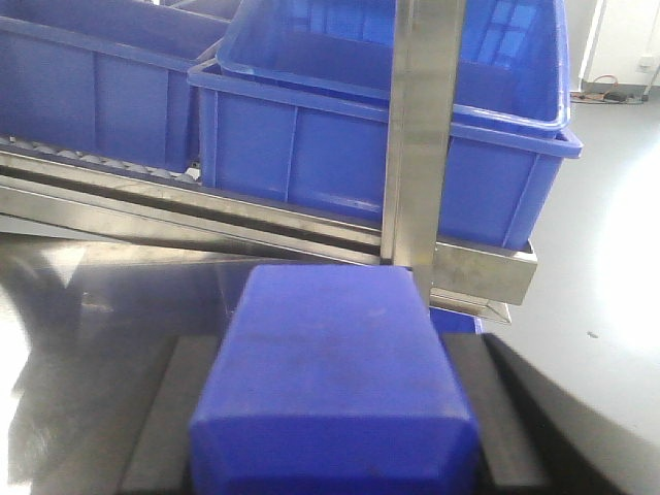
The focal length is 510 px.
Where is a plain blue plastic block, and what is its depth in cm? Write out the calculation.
Pixel: (333, 396)
Endpoints: (208, 380), (456, 380)
Size in the image = 456 - 208 = 248 px
Physical size ~ 3.9 cm
Distance = focal length * physical size / size in the image = 510 * 3.9 / 248 = 8.0 cm
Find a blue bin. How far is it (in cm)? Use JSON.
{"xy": [93, 69], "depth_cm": 68.8}
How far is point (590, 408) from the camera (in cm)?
8.4
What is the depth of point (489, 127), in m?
0.597
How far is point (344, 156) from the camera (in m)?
0.643
